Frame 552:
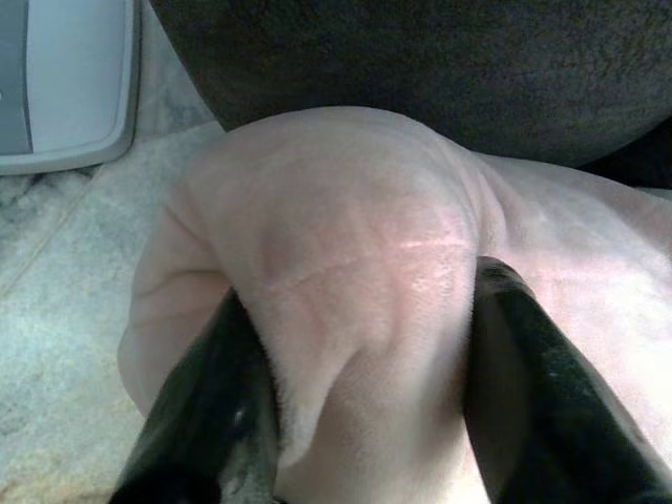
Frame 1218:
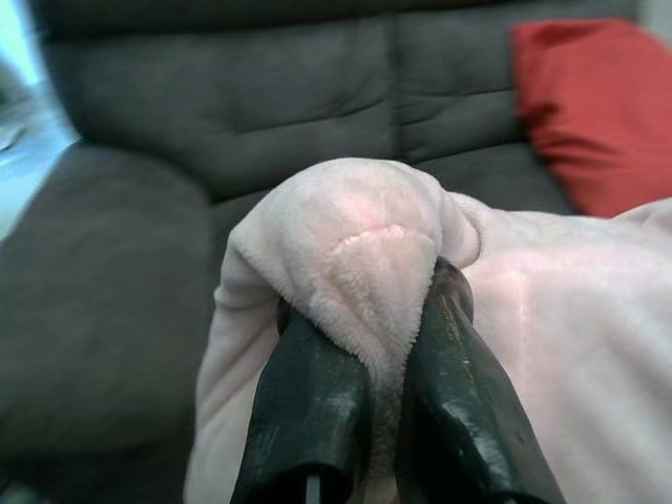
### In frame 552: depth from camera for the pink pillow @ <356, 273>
around 0.063 metres

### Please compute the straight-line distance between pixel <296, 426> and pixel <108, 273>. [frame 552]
around 0.405 metres

